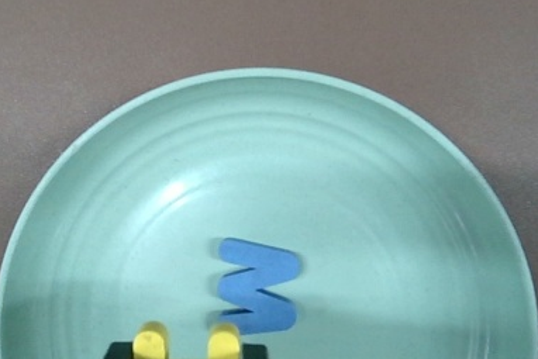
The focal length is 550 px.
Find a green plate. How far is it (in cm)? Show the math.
Location: (416, 330)
Edges: (15, 229), (535, 298)
Size in the image = sqrt((535 - 15)**2 + (298 - 229)**2) = 525 px
True size ~ 19.1 cm
Distance = focal length * true size / size in the image = 550 * 19.1 / 525 = 20.0 cm
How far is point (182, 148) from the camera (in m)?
0.21
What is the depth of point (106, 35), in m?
0.23
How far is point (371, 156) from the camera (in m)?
0.21
